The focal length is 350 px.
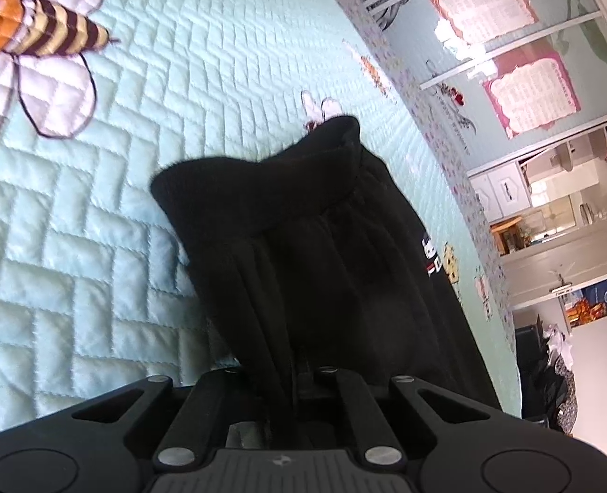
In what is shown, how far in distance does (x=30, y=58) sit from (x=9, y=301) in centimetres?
11.9

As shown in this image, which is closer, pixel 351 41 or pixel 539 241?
pixel 351 41

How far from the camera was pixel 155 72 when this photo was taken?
18.2 cm

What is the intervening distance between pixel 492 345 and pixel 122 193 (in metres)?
0.839

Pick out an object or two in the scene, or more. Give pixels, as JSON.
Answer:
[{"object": "trousers", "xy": [324, 266]}]

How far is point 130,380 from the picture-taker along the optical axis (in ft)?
0.380

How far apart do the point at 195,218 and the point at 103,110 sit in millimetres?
77

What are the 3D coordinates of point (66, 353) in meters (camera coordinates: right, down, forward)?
(-0.083, 0.037, 0.100)

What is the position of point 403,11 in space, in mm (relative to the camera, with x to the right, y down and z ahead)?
(689, -1573, 1901)

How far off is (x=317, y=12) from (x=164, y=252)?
1.919 ft

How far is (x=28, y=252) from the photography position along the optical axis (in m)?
0.100

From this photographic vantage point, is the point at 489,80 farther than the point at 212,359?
Yes

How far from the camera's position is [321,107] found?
363mm

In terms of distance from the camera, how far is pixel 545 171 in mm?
2460

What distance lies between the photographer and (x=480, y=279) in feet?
2.692

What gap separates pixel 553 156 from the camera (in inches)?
93.62

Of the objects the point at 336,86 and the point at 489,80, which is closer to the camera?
the point at 336,86

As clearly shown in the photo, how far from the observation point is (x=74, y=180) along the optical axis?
123mm
